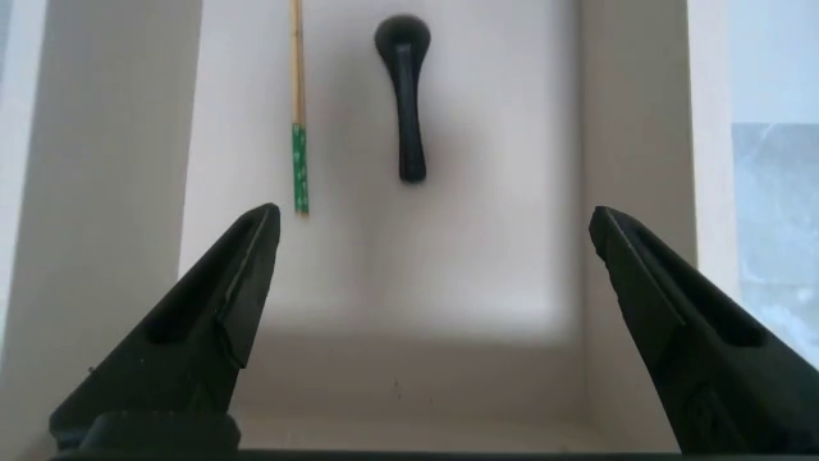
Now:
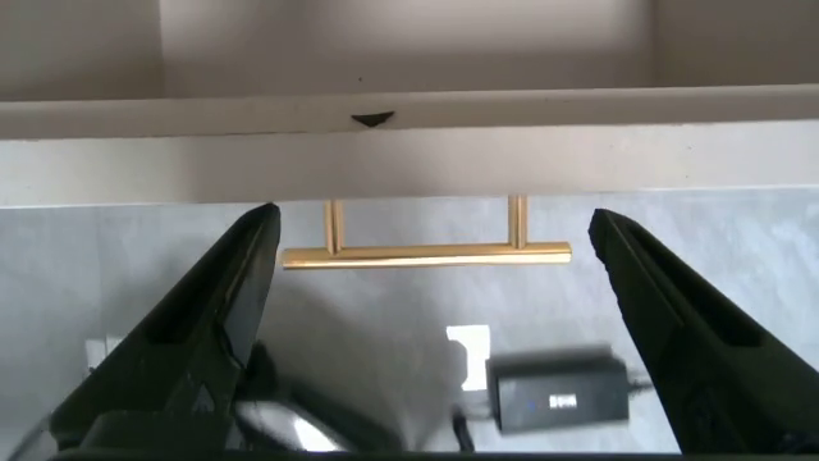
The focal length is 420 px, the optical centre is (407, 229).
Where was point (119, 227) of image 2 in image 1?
hidden
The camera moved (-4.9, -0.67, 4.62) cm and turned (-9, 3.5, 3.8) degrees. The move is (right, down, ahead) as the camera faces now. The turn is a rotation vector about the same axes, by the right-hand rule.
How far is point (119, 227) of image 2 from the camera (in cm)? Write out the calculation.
In image 1: hidden, so can't triangulate
Depth by eye ≈ 67.9 cm
